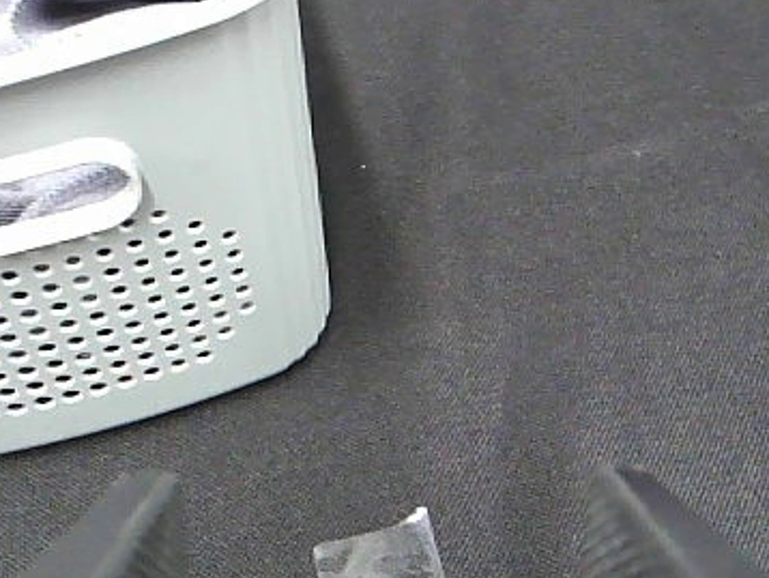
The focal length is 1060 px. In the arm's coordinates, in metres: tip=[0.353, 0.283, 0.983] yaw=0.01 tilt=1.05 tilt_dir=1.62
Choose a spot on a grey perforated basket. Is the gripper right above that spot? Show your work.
Grey perforated basket: pixel (82, 314)
Where the gripper would land: below the image
Offset right in the image ≈ -0.109 m
Offset up in the image ≈ 0.167 m
Image right, in the arm's axes = (cos(yaw), sin(yaw)) = (cos(0.01), sin(0.01)) = (1.000, 0.010)
Image up, in the arm's axes = (-sin(yaw), cos(yaw)) = (-0.010, 1.000)
Move = offset right × image right + offset up × image up = -0.109 × (1.000, 0.010) + 0.167 × (-0.010, 1.000) = (-0.111, 0.166) m
Target = tip + move = (0.353, 0.283) + (-0.111, 0.166) = (0.242, 0.449) m
Length of the move = √((-0.111)² + 0.166²) = 0.200 m
Lined up (within 0.02 m)? 0.200 ≥ 0.02, so no
